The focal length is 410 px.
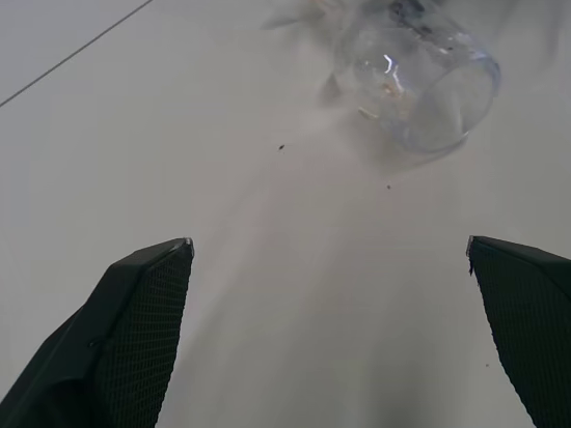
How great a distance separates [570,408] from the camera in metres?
0.065

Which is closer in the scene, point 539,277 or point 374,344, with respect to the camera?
point 539,277

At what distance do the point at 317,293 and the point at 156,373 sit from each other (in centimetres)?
11.2

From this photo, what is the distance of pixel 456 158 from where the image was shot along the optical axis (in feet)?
0.715

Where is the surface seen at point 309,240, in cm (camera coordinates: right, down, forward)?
(1.2, 1.3, 19.9)

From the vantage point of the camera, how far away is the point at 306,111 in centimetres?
25.0

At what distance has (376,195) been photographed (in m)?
0.211

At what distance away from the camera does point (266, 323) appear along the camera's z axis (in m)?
0.175

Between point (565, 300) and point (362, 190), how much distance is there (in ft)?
0.489

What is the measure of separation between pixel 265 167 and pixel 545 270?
0.557ft

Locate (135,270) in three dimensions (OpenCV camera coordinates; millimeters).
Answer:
(-27, 10, 76)

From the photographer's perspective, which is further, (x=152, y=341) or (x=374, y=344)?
(x=374, y=344)

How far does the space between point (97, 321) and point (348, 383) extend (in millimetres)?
117

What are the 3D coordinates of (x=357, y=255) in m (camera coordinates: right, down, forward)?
(0.034, 0.019, 0.189)

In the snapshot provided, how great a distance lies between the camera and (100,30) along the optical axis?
32.1 centimetres

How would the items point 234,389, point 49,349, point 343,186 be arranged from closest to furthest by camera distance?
point 49,349 → point 234,389 → point 343,186

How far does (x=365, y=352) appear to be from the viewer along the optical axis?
0.530 ft

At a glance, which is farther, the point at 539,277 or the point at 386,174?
the point at 386,174

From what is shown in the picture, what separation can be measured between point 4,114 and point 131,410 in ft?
0.931

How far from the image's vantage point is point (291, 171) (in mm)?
225

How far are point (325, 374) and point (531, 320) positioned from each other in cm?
9.9

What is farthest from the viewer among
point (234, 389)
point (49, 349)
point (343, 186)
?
point (343, 186)

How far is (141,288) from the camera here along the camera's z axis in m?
0.073
